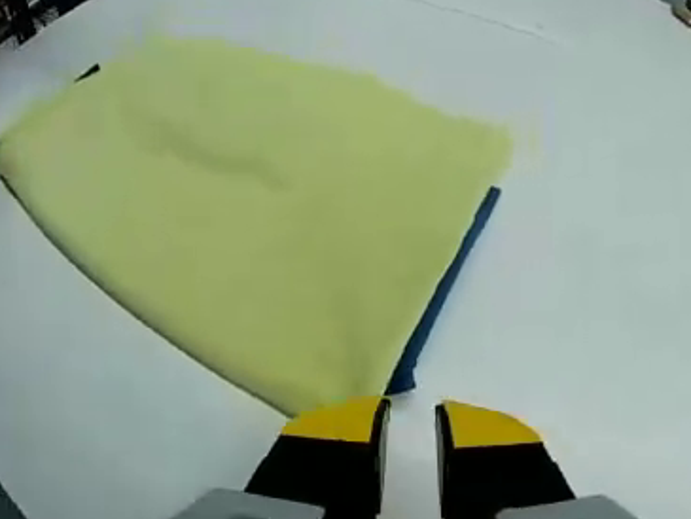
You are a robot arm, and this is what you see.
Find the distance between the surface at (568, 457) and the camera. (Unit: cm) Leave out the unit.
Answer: 14.3
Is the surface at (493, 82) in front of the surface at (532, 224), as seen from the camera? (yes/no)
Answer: No
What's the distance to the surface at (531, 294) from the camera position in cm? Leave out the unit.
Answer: 18.9
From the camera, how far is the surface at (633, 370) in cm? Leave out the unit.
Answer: 16.1
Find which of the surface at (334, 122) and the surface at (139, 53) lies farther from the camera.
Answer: surface at (139, 53)
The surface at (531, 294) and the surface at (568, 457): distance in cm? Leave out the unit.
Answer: 8.6
